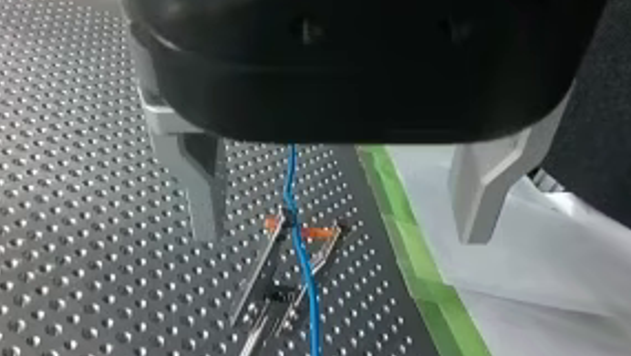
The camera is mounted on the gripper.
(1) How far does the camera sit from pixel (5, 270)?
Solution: Looks like 16 inches.
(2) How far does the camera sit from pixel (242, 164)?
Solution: Looks like 24 inches.
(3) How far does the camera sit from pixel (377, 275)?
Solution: Looks like 22 inches.
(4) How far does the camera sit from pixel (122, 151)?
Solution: Looks like 22 inches.
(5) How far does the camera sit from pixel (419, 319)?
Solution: Looks like 21 inches.
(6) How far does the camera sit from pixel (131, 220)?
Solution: Looks like 19 inches.
